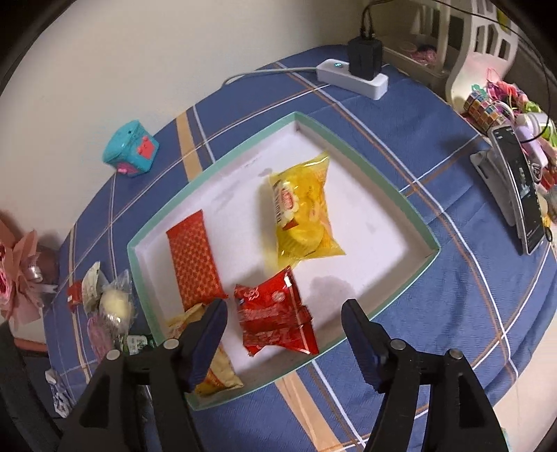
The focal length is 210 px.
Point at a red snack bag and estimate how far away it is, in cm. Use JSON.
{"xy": [274, 318], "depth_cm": 15.6}
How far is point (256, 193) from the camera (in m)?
0.244
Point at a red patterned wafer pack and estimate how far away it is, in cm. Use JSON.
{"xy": [193, 257], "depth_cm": 22.9}
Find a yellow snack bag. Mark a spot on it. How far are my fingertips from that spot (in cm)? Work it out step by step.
Where the fingertips would meet: pixel (283, 303), depth ≈ 12.9 cm
Yellow snack bag: pixel (306, 212), depth ≈ 16.9 cm
Forward = object depth − fingertip depth = 16.9 − 12.9 = 4.0 cm
Right of the fingertips ≈ 1.8 cm
Down from the fingertips ≈ -6.2 cm
Total distance = √(forward² + right² + down²) = √(4.0² + 1.8² + (-6.2)²) = 7.6 cm
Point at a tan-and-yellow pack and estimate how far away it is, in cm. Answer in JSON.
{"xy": [216, 372], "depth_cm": 16.3}
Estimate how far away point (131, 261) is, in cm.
23.3
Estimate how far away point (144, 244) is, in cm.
25.8
